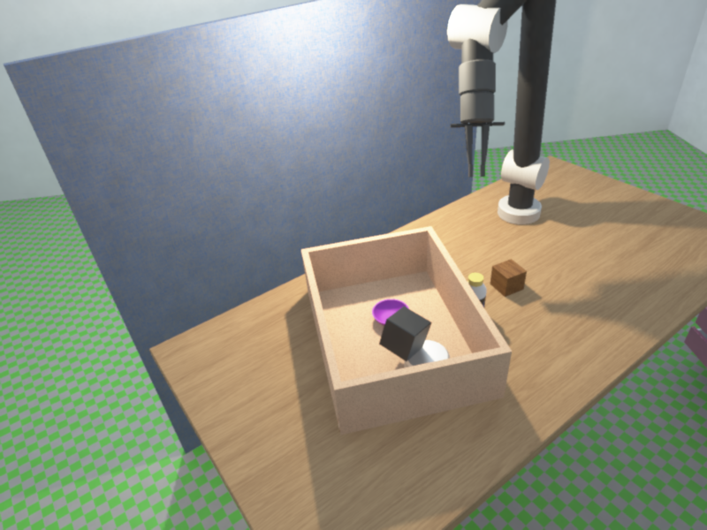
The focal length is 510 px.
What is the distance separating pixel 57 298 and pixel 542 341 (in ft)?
7.777

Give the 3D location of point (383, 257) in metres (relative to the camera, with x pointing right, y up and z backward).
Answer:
(0.068, 0.017, -1.159)

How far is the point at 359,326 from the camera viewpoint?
3.534 feet

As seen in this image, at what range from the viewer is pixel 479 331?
0.933m

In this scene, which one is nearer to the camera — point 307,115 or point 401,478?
point 401,478

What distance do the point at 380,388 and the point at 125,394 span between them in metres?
1.527

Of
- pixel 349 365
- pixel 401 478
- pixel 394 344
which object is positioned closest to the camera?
pixel 401 478

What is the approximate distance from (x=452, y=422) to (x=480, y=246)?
0.540 meters

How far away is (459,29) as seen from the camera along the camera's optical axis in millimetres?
1022

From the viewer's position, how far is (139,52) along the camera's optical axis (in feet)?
3.599

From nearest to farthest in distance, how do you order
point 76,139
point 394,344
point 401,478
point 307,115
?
point 401,478, point 394,344, point 76,139, point 307,115

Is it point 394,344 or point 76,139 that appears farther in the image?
point 76,139

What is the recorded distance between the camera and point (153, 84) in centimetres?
114.4

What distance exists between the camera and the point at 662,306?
1.067 metres

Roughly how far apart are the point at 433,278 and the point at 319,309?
0.330 metres

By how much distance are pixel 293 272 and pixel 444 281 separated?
0.697 meters

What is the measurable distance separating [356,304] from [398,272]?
135 mm

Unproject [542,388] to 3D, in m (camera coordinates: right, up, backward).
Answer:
(0.343, -0.224, -0.921)

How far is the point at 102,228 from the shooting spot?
122.5cm

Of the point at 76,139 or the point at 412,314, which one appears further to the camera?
the point at 76,139

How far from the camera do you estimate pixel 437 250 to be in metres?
1.092

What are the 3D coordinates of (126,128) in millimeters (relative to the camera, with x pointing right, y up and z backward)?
(-516, 311, -1153)

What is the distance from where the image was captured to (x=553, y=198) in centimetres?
144.3
